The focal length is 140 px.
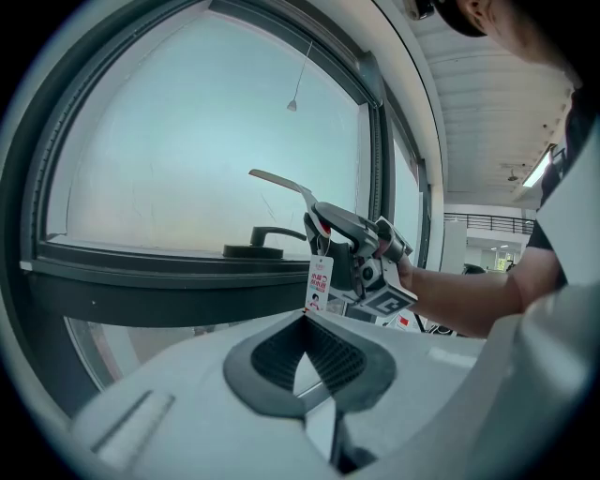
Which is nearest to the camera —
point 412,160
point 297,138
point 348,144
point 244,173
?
point 244,173

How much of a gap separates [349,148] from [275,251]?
480 millimetres

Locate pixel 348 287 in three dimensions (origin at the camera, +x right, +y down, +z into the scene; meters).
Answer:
(0.062, 0.062, 0.179)

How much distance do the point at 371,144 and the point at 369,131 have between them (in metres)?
0.071

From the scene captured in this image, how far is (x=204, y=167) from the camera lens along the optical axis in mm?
207

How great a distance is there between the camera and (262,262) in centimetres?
24.9

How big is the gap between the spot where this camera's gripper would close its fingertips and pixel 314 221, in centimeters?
12.0

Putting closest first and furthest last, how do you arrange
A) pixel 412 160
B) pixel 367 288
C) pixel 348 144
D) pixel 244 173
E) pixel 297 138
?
pixel 367 288, pixel 244 173, pixel 297 138, pixel 348 144, pixel 412 160

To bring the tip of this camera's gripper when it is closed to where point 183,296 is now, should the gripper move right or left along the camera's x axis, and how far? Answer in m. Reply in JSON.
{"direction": "left", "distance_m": 0.172}

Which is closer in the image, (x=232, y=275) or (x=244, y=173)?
(x=232, y=275)

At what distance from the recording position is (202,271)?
177 mm

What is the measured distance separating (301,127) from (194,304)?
1.520ft

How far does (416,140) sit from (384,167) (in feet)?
5.242

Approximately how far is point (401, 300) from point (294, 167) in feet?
1.135

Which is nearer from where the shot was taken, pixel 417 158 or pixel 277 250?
pixel 277 250

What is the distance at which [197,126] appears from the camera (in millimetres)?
183

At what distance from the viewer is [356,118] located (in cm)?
50.0

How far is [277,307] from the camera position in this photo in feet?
0.839

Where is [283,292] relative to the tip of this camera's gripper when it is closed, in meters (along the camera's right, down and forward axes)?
(-0.044, 0.045, 0.151)

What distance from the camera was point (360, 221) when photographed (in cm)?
19.2

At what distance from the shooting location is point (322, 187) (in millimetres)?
397

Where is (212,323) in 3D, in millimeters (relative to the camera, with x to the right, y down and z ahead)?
(-141, 131, 182)

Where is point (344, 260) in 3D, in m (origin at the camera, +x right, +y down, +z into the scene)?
(0.063, 0.028, 0.203)

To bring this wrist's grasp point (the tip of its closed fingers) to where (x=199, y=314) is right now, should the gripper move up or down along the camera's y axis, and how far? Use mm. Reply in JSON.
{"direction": "down", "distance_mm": 56}

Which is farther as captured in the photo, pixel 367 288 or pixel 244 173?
pixel 244 173

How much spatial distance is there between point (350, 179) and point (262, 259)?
427 mm

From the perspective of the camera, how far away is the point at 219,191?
0.230 meters
